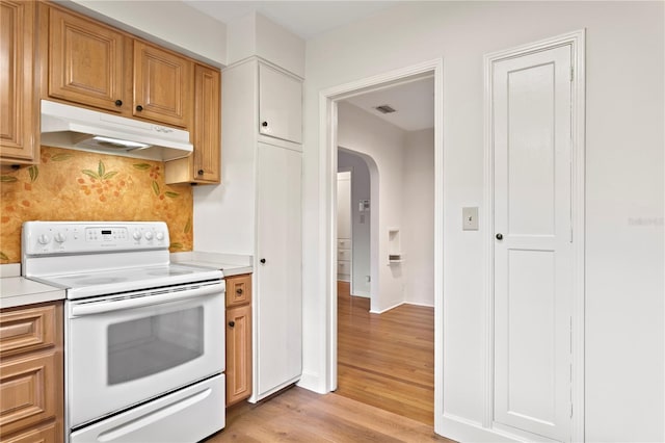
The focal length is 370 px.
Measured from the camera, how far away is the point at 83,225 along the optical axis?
202 centimetres

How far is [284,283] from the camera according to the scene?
8.31 ft

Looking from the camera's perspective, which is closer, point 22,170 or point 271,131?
point 22,170

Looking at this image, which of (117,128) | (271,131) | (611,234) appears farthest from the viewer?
(271,131)

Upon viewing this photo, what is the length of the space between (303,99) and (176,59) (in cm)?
86

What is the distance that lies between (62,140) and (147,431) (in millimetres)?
1552

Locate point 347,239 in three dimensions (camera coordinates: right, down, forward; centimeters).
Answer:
(29, 35, 720)

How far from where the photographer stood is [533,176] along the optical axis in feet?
5.94

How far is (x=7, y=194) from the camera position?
183 cm

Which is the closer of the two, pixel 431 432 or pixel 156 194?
pixel 431 432

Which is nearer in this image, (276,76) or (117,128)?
(117,128)

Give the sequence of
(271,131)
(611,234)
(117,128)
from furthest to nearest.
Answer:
(271,131) → (117,128) → (611,234)

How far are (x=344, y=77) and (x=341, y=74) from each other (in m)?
0.04

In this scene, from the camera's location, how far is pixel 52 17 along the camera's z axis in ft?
5.84

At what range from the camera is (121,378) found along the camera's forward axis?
5.35 ft

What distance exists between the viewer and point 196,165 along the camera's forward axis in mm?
2385

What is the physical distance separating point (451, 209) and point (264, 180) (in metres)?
1.16

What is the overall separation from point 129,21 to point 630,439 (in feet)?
10.2

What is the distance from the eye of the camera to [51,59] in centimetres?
178

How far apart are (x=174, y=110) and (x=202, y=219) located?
76 centimetres

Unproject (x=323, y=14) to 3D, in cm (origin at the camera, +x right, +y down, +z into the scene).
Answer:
(-6, -130, 235)

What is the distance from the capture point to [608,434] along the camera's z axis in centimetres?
165

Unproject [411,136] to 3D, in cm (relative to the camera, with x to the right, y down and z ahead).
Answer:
(114, -122, 537)
